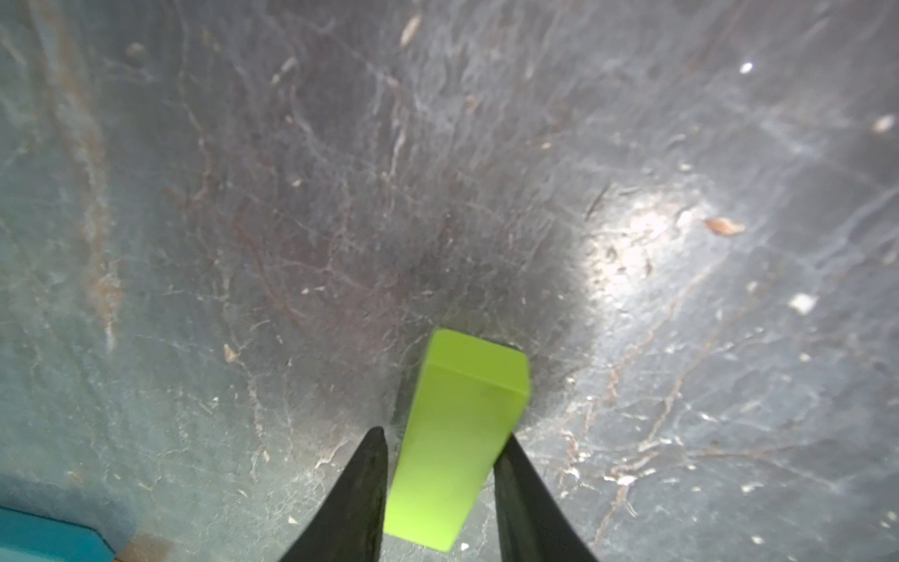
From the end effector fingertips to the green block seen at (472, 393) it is 3.3 centimeters.
